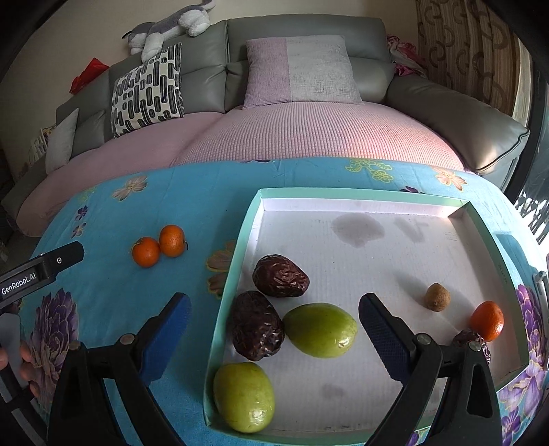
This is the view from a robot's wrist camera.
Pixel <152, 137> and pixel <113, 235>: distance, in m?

0.474 metres or so.

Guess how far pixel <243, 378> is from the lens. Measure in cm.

It's roughly 10.2 centimetres from the lens.

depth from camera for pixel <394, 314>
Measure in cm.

I'd say 14.9 centimetres.

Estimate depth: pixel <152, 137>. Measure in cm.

Pixel <152, 137> sits about 55.7 centimetres away.

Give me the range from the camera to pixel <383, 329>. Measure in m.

0.077 metres, roughly.

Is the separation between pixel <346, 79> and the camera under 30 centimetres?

No

